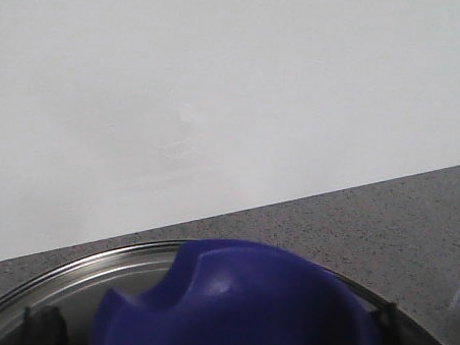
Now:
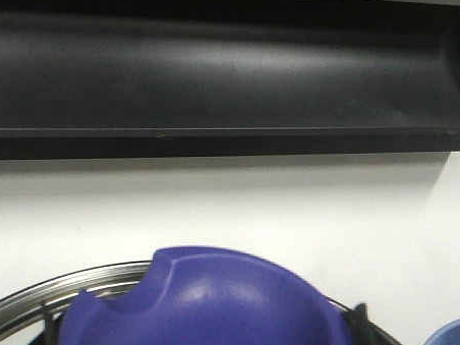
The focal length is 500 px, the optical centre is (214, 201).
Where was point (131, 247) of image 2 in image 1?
out of view
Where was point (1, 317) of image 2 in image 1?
moved
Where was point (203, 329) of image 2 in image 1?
moved
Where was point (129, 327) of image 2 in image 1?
moved
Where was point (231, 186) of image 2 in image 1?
out of view
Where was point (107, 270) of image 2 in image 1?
moved
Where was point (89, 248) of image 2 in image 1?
out of view
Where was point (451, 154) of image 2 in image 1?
out of view
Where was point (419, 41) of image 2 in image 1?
out of view
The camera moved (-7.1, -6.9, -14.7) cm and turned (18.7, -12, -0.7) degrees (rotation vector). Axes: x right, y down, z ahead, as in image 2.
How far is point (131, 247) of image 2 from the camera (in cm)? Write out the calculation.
Match in image 1: out of view, so can't triangulate
Depth by eye ~ 44.8 cm
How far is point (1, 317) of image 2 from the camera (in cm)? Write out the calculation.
Match in image 1: it moved, so can't triangulate
Depth by eye ~ 16.0 cm
